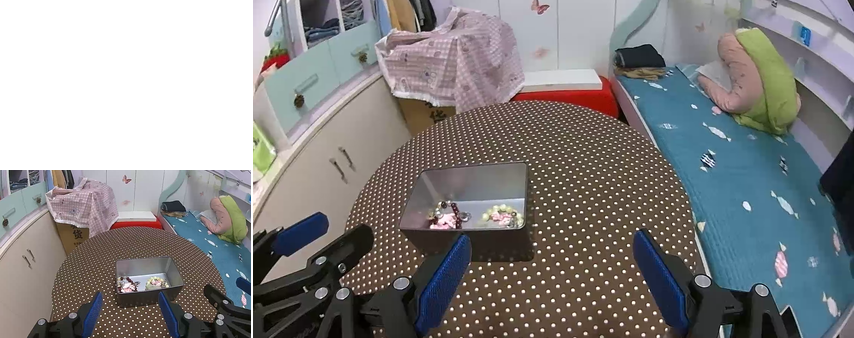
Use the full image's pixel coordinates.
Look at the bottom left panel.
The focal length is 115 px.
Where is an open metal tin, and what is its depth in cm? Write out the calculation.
Pixel: (175, 275)
Opposite edges: (148, 257), (151, 304)
Span in the image = sqrt((151 - 148)^2 + (304 - 257)^2) = 47 px
Actual span ≈ 11.5 cm
Depth = focal length * actual span / span in the image = 115 * 11.5 / 47 = 28.1 cm
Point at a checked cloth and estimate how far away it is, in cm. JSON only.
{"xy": [82, 201], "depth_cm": 77.3}
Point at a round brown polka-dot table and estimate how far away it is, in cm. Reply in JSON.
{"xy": [97, 259], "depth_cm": 37.9}
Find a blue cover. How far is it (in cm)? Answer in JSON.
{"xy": [214, 247], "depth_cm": 95.3}
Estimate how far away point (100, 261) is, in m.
0.370
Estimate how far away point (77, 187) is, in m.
1.084
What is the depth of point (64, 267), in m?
0.346
